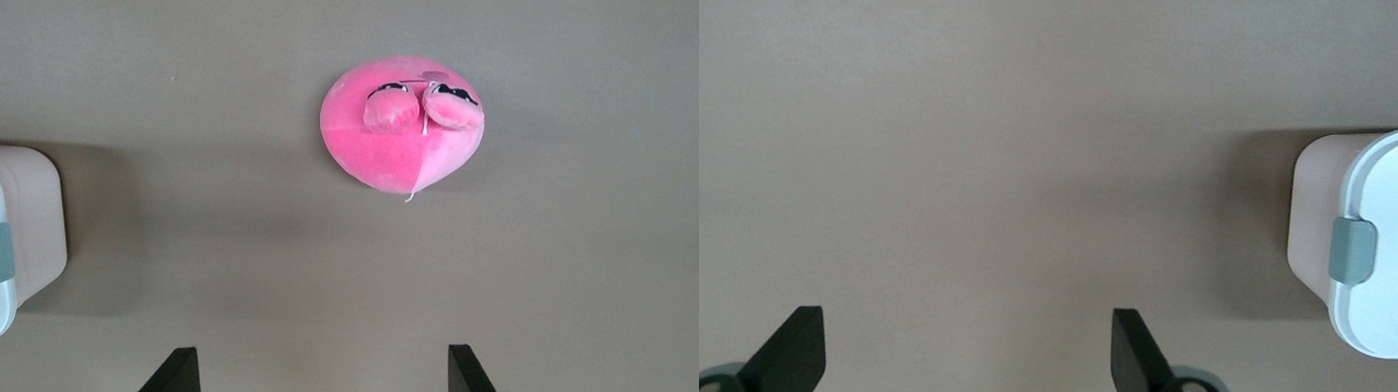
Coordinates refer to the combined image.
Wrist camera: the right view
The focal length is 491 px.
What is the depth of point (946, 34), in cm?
60.6
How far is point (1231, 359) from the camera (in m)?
0.67
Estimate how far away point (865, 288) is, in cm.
66.6
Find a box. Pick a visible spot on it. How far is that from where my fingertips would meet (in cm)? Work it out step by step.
Where the fingertips would meet: at (966, 335), depth ≈ 16.4 cm
Box: at (1354, 246), depth ≈ 46.8 cm
Ahead = object depth - fingertip depth = 46.8 - 16.4 = 30.4 cm
Right of the fingertips ≈ 35.5 cm
Down from the fingertips ≈ 3.1 cm
Total distance = √(ahead² + right² + down²) = √(30.4² + 35.5² + 3.1²) = 46.8 cm
